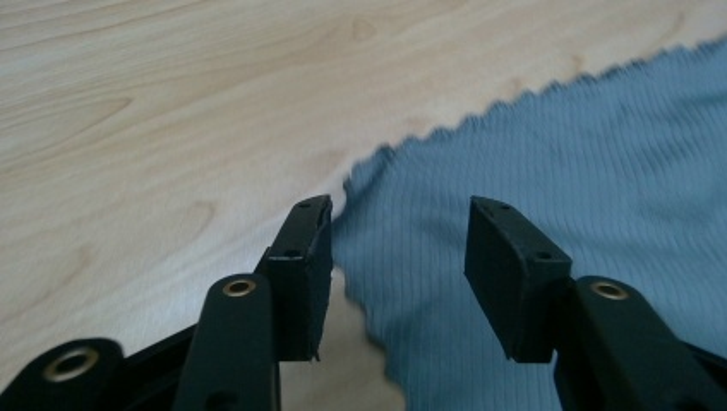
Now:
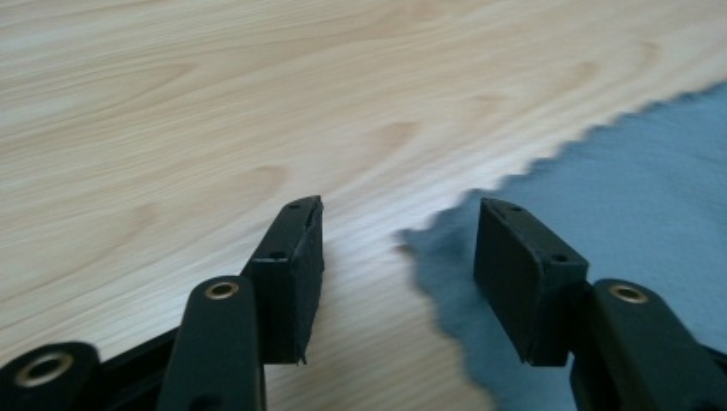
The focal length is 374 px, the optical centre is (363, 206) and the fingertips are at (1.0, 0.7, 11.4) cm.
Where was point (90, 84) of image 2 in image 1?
[31, 123]
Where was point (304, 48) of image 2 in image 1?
[241, 76]
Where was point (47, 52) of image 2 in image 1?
out of view
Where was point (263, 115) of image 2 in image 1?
[199, 148]
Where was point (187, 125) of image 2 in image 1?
[127, 162]
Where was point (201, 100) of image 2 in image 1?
[140, 135]
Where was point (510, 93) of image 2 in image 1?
[439, 114]
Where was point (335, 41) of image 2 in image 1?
[271, 67]
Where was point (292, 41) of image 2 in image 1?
[230, 69]
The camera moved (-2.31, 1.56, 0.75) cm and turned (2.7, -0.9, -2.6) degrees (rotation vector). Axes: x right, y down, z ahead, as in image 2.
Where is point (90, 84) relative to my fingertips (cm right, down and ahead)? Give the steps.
Match in image 1: (31, 123)
Lens distortion: small
Without the rotation = (31, 123) rotated by (-2.7, 0.9, 2.6) degrees = (48, 128)
Disparity in y = 128 − 84 = 44 px
Pixels from centre = 128 − 206 = -78 px
Depth = (focal length × move down − pixels from centre × move ahead) / disparity = (374 × 1.56 − (-78) × 0.75) / 44 = (583.44 − (-58.5)) / 44 = 641.94 / 44 = 14.6 cm
Right of the camera = (x − centre x) × depth / focal length = (90 − 363) × 14.6 / 374 = -10.7 cm
Down from the camera = (y − centre y) × depth / focal length = (84 − 206) × 14.6 / 374 = -4.8 cm
Offset = (right, down, depth) − fingertips = (-10.7, -4.8, 14.6) − (1.0, 0.7, 11.4) = (-11.7, -5.5, 3.2) cm
Between the fingers? no
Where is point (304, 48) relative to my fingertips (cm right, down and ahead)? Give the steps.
Match in image 1: (241, 76)
Lens distortion: small
Without the rotation = (241, 76) rotated by (-2.7, 0.9, 2.6) degrees = (255, 91)
Disparity in x = 255 − 304 = -49 px
Pixels from centre = 255 − 363 = -108 px
Depth = (focal length × move right − pixels from centre × move ahead) / disparity = (374 × (-2.31) − (-108) × 0.75) / (-49) = (-863.94 − (-81)) / (-49) = -782.94 / (-49) = 16.0 cm
Right of the camera = (x − centre x) × depth / focal length = (304 − 363) × 16.0 / 374 = -2.5 cm
Down from the camera = (y − centre y) × depth / focal length = (48 − 206) × 16.0 / 374 = -6.8 cm
Offset = (right, down, depth) − fingertips = (-2.5, -6.8, 16.0) − (1.0, 0.7, 11.4) = (-3.5, -7.5, 4.6) cm
Between the fingers? no
